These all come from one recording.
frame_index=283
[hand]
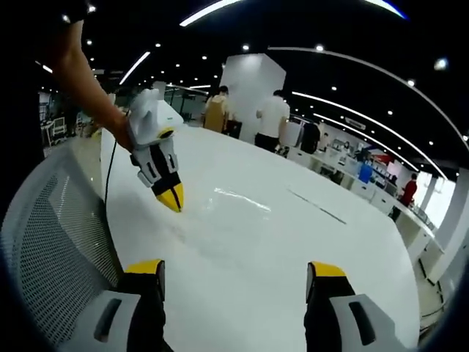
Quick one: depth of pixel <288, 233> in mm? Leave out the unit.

317

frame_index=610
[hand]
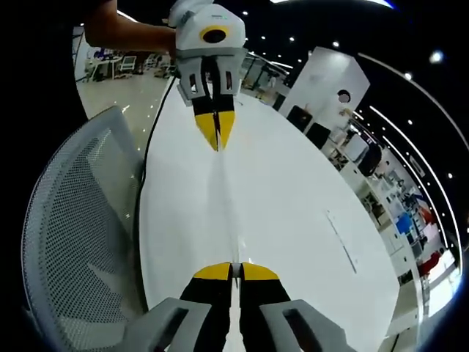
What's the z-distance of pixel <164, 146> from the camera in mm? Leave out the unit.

392

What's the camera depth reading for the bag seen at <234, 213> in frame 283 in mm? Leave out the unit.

342

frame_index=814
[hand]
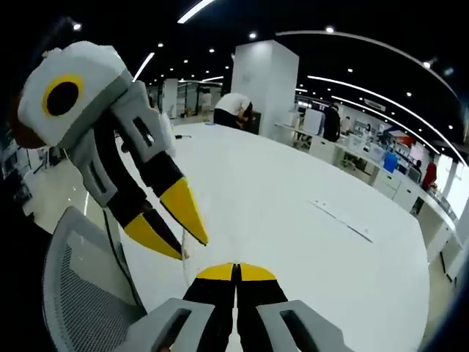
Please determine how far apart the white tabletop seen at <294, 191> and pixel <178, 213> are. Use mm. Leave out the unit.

492

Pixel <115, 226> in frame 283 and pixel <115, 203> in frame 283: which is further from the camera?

pixel <115, 203> in frame 283

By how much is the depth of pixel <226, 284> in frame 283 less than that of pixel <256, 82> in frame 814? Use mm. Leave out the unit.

2044

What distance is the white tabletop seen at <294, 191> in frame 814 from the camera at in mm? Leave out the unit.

527

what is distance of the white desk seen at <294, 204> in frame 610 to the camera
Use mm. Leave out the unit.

433

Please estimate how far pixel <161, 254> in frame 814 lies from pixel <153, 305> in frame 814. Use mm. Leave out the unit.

117

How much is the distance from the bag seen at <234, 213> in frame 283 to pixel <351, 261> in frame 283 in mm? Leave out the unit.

309

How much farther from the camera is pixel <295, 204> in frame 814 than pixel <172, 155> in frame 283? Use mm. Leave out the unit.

201

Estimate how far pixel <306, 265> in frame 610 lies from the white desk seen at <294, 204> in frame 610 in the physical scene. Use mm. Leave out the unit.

184

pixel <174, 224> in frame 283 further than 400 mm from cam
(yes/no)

No.

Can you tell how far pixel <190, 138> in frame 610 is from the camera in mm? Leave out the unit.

460

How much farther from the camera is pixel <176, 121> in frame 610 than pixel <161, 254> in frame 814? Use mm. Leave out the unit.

223

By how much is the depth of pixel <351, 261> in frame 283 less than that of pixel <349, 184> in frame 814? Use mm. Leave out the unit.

359

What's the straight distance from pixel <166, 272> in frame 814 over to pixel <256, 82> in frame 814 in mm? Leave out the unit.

2820

